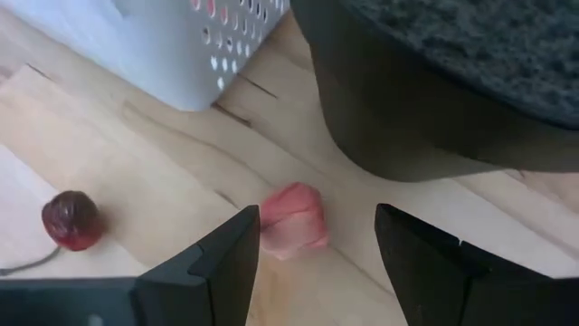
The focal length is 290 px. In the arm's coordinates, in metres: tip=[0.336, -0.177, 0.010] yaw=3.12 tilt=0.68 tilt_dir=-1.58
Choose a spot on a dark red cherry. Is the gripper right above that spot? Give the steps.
Dark red cherry: at (71, 220)
Going straight down, the gripper lands at: (318, 217)
Offset right in the picture ≈ -0.097 m
Offset up in the picture ≈ -0.001 m
Picture right, in the arm's axes = (cos(yaw), sin(yaw)) = (cos(3.12), sin(3.12)) = (-1.000, 0.022)
Picture up, in the arm's axes = (-sin(yaw), cos(yaw)) = (-0.022, -1.000)
Move = offset right · picture right + offset up · picture up = -0.097 · (-1.000, 0.022) + (-0.001) · (-0.022, -1.000) = (0.097, -0.001) m
Goal = tip + move = (0.336, -0.177) + (0.097, -0.001) = (0.433, -0.178) m
Length of the move = √(0.097² + (-0.001)²) = 0.097 m
Lined up (within 0.02 m)? 0.097 ≥ 0.02, so no
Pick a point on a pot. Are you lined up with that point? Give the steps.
Pot: at (434, 100)
Going straight down, the gripper lands at: (318, 217)
Offset right in the picture ≈ 0.017 m
Offset up in the picture ≈ 0.012 m
Picture right, in the arm's axes = (cos(yaw), sin(yaw)) = (cos(3.12), sin(3.12)) = (-1.000, 0.022)
Picture up, in the arm's axes = (-sin(yaw), cos(yaw)) = (-0.022, -1.000)
Move = offset right · picture right + offset up · picture up = 0.017 · (-1.000, 0.022) + 0.012 · (-0.022, -1.000) = (-0.017, -0.012) m
Goal = tip + move = (0.336, -0.177) + (-0.017, -0.012) = (0.319, -0.189) m
Length of the move = √((-0.017)² + (-0.012)²) = 0.021 m
Lined up (within 0.02 m)? 0.021 ≥ 0.02, so no
